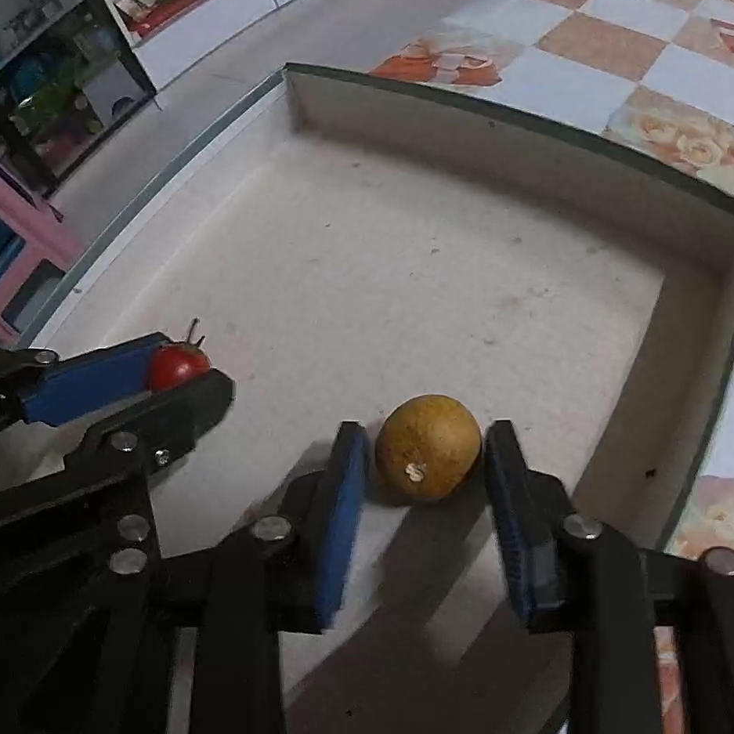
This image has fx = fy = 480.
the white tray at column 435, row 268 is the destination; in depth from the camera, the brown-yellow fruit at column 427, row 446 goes farther
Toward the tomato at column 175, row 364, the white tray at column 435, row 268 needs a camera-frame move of 3.3 inches left, 1.3 inches down and 1.0 inches back.
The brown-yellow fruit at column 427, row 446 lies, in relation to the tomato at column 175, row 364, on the right side of it in the image.
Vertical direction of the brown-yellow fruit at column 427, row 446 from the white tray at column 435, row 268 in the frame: down
